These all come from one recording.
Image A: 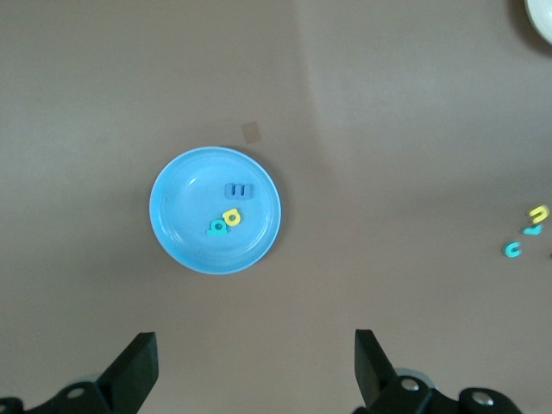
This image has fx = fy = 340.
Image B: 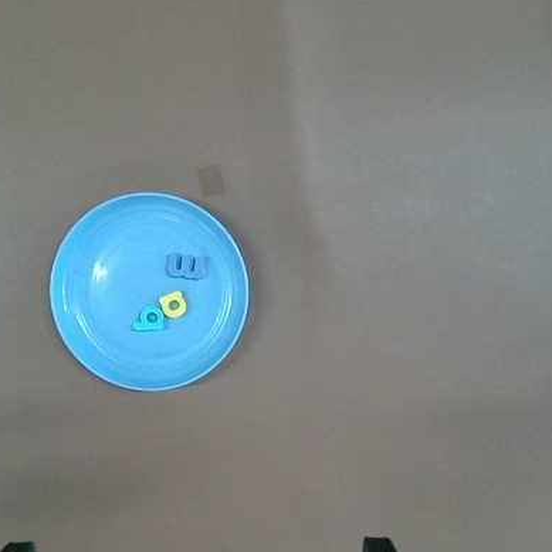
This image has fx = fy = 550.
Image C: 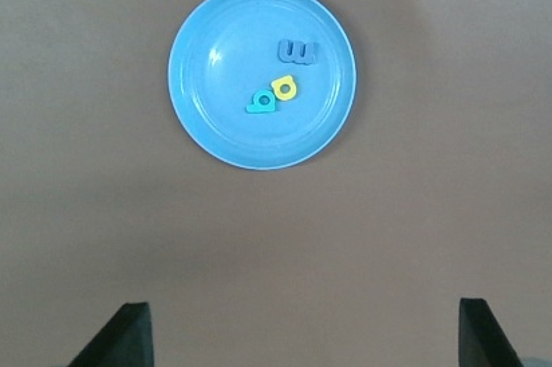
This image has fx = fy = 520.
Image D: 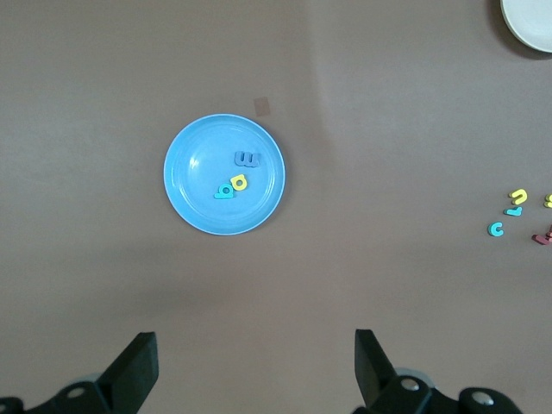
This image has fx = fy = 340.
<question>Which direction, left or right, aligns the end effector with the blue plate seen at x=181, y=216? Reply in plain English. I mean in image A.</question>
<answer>Measured against the claw, the blue plate seen at x=181, y=216 lies left.</answer>
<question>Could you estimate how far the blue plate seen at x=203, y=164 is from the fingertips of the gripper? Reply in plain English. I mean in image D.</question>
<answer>The separation between the fingertips and the blue plate seen at x=203, y=164 measures 43.6 cm.</answer>
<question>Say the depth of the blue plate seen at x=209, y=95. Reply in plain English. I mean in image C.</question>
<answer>The distance between the lens and the blue plate seen at x=209, y=95 is 56.7 cm.</answer>
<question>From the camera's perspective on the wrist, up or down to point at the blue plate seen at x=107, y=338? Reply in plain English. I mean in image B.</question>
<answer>In the gripper's camera frame, the direction toward the blue plate seen at x=107, y=338 is up.</answer>
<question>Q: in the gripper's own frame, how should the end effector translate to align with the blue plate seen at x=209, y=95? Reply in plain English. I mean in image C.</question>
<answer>Depth aside, aligning with the blue plate seen at x=209, y=95 needs a move of 13.3 cm to the left and 4.7 cm up.</answer>
